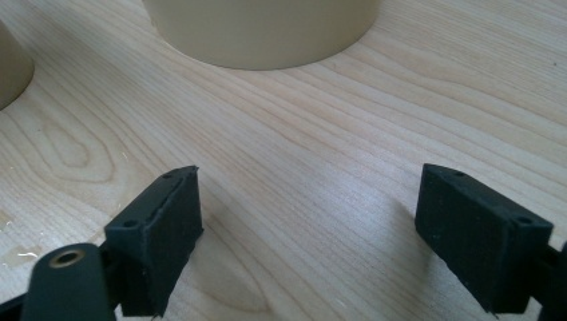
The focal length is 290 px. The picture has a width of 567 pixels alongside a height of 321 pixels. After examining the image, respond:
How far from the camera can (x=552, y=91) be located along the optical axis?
133 millimetres

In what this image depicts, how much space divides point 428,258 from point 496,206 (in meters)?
0.040

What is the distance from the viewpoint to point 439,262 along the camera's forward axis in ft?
0.317

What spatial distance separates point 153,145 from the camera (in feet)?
0.393

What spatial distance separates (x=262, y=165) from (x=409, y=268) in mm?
63

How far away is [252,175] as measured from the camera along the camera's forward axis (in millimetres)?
113

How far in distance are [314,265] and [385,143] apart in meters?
0.058

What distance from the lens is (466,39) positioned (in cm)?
15.1

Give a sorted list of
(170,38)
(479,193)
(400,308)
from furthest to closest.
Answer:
(170,38), (400,308), (479,193)

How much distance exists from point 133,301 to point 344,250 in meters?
0.066

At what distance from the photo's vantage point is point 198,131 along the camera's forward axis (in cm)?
12.3

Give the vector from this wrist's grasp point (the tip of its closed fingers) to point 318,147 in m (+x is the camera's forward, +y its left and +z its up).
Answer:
(0.006, -0.006, 0.014)

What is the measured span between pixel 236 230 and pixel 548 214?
0.113 meters

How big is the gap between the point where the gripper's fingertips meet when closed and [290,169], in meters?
0.008

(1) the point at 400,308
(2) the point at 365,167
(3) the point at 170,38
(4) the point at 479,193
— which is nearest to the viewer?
(4) the point at 479,193

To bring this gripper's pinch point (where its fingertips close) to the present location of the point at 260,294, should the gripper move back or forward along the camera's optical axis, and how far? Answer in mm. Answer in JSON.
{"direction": "back", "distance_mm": 20}

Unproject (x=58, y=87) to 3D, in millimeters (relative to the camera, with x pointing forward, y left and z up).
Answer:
(135, 105, 35)

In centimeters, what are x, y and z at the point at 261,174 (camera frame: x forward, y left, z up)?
(11.3, 0.8, -0.5)

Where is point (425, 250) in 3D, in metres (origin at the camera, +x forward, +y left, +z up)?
(0.099, -0.049, -0.031)

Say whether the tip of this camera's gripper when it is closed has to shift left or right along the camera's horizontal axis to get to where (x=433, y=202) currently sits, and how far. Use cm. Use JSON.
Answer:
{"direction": "right", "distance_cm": 3.4}

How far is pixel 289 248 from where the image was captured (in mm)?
99

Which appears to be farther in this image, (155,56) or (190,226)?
(155,56)

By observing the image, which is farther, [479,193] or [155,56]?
[155,56]

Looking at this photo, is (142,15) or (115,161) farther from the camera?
(142,15)

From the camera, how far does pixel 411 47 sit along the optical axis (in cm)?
14.8

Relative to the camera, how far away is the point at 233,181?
11.2cm

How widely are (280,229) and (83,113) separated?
102 mm
